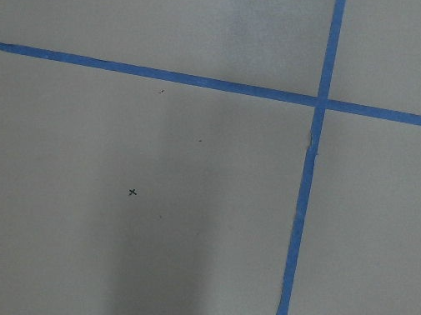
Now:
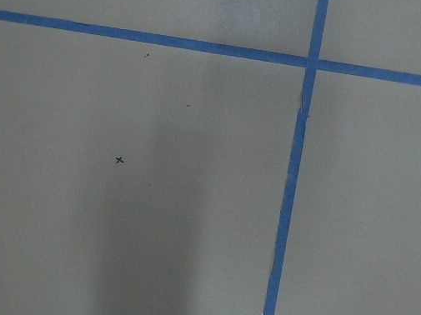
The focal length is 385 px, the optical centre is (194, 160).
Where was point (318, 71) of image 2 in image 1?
[327, 110]
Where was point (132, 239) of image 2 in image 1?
[142, 270]
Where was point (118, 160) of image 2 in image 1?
[131, 192]
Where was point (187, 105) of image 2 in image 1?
[200, 140]
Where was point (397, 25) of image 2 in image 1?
[404, 68]
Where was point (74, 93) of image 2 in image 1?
[91, 126]
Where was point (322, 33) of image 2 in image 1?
[331, 74]
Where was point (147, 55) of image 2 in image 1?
[161, 91]
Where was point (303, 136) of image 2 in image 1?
[311, 173]
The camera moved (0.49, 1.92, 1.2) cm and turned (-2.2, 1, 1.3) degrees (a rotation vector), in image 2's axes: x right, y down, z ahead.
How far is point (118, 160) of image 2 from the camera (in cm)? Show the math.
Match in image 1: (131, 192)
Lens distortion: small
Without the rotation = (131, 192) rotated by (2.2, -1, -1.3) degrees = (125, 179)
Parallax in y = 179 - 160 = 19 px
Pixels from centre = 179 - 160 = 19 px
Depth = (focal length × move down - pixels from centre × move ahead) / parallax = (385 × 1.92 - 19 × 1.2) / 19 = (739.2 - 22.8) / 19 = 716.4 / 19 = 37.7 cm
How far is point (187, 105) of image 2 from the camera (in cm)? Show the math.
Match in image 1: (200, 140)
Lens distortion: small
Without the rotation = (200, 140) rotated by (2.2, -1, -1.3) degrees = (193, 125)
Parallax in y = 125 - 105 = 20 px
Pixels from centre = 125 - 160 = -35 px
Depth = (focal length × move down - pixels from centre × move ahead) / parallax = (385 × 1.92 - (-35) × 1.2) / 20 = (739.2 - (-42)) / 20 = 781.2 / 20 = 39.1 cm
